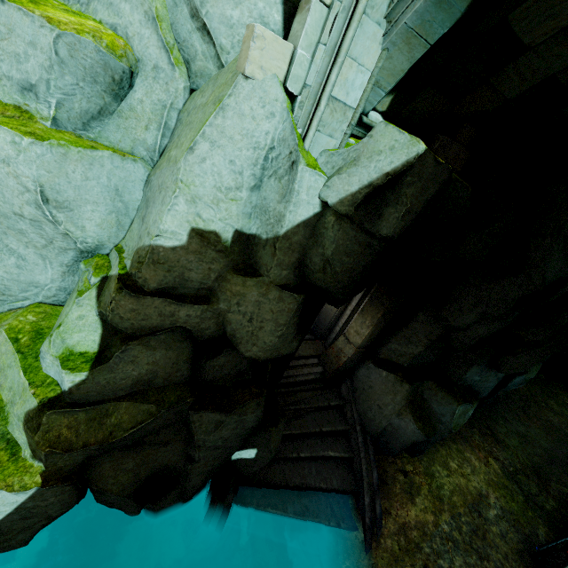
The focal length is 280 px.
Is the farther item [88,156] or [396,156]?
[88,156]

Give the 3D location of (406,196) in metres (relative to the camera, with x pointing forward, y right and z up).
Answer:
(3.34, 1.44, 1.03)

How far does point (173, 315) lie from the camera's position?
4184 millimetres

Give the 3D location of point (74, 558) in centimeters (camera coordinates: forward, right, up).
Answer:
(546, -402, -528)

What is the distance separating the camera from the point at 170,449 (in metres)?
5.05

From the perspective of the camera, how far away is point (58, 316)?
4766 mm

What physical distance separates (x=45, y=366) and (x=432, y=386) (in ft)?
28.5

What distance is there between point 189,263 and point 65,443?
308 centimetres

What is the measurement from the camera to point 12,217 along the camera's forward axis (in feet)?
12.5

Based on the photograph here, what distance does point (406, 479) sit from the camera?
318 inches

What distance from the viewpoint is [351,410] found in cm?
866

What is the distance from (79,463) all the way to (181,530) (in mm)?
3614

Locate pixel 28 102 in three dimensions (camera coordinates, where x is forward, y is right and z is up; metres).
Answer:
(3.60, -3.23, 2.30)

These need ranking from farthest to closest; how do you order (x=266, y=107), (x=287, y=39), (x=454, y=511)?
1. (x=454, y=511)
2. (x=287, y=39)
3. (x=266, y=107)

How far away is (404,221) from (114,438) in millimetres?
5131

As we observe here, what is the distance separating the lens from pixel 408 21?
3047 mm

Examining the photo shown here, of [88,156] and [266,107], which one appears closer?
[266,107]

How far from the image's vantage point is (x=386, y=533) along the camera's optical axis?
23.4 ft

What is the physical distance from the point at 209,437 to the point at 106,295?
299 centimetres

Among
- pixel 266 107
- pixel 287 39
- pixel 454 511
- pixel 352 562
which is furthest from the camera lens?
pixel 454 511

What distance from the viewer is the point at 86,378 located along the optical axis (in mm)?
3994

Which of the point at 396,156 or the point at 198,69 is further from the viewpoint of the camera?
the point at 198,69

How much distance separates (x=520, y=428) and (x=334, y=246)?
13574mm
